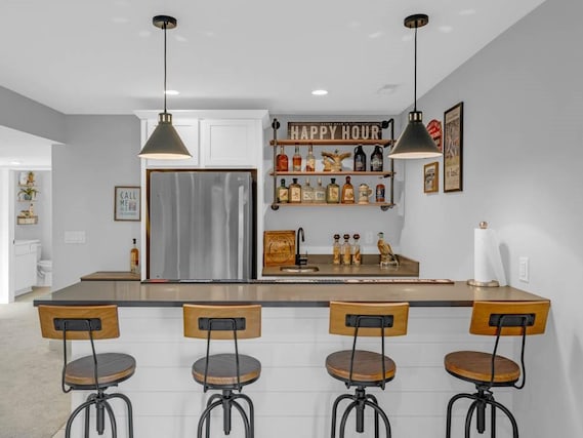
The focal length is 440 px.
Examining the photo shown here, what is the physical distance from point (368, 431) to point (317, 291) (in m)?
0.86

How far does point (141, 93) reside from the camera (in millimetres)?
3749

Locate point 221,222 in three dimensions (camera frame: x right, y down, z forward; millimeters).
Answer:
(-625, 28, 3960)

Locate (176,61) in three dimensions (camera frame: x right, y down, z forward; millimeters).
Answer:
(-760, -1045, 2922)

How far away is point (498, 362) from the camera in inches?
82.3

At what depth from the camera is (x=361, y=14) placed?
2.23m

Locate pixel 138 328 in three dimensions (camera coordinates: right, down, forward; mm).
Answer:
(-844, 606, 2443)

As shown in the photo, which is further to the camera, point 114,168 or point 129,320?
point 114,168

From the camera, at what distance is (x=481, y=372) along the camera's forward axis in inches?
78.0

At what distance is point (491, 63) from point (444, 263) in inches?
57.6

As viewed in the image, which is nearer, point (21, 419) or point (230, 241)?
point (21, 419)

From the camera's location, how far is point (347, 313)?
1.98 m

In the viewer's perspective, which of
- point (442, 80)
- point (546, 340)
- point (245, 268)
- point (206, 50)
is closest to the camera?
point (546, 340)

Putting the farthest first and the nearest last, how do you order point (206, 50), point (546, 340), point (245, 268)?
1. point (245, 268)
2. point (206, 50)
3. point (546, 340)

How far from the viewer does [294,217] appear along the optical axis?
4.60 metres

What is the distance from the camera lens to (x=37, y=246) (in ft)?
25.5

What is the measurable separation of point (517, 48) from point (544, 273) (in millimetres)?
1178

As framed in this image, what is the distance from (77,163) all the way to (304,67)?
2.82 metres

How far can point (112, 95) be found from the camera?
12.5 feet

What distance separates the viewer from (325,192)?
14.5 ft

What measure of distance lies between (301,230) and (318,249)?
0.96ft

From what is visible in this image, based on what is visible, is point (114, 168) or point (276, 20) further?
point (114, 168)

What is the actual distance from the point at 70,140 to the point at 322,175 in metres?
2.63
